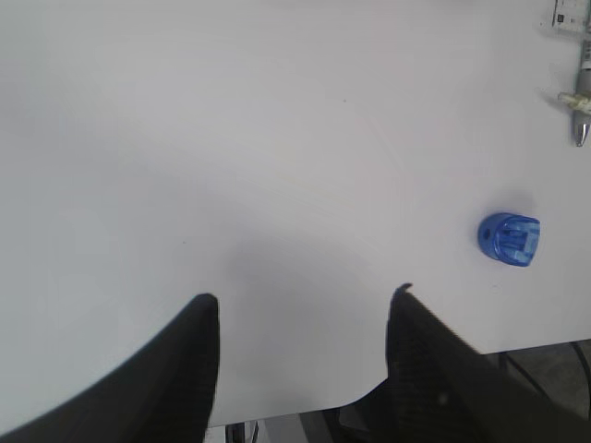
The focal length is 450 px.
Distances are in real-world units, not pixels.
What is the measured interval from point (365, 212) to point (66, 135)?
0.643 ft

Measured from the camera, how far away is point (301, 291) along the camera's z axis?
0.312m

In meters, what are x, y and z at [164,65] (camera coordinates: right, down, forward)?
(-0.080, -0.087, 0.280)

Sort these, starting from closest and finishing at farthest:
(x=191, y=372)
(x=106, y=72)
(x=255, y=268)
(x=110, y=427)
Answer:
(x=110, y=427) → (x=191, y=372) → (x=106, y=72) → (x=255, y=268)

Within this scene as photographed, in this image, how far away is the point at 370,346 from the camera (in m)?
0.327

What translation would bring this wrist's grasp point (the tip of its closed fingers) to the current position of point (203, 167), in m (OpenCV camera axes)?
(-0.061, -0.057, 0.171)

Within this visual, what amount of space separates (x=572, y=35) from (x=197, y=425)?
0.354 meters

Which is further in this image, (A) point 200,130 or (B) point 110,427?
(A) point 200,130

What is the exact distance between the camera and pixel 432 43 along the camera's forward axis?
1.013 ft

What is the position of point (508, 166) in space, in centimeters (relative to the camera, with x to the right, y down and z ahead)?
(15.4, -2.9, 33.0)

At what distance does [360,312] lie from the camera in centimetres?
32.2

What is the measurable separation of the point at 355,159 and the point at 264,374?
160mm

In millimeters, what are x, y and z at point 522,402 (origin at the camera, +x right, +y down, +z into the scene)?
(35, 31, 72)

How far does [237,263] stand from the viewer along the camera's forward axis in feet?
0.992

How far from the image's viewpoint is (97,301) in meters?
0.289

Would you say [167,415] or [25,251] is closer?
[167,415]

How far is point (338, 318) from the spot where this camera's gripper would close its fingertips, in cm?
20.6

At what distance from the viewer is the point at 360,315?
1.058 ft

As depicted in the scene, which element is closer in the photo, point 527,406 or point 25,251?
point 527,406

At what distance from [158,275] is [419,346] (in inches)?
9.10

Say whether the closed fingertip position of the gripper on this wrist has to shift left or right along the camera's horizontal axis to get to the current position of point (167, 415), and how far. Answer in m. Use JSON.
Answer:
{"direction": "left", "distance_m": 0.024}

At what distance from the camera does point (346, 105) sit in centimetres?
30.3

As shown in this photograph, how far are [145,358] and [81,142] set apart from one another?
226 millimetres

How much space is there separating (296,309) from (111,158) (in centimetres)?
15.6

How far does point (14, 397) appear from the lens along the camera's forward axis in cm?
28.6

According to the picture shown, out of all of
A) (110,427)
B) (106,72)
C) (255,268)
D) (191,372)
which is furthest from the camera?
(255,268)

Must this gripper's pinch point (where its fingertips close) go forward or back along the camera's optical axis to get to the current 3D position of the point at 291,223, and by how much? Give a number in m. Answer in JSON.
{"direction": "forward", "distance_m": 0.185}
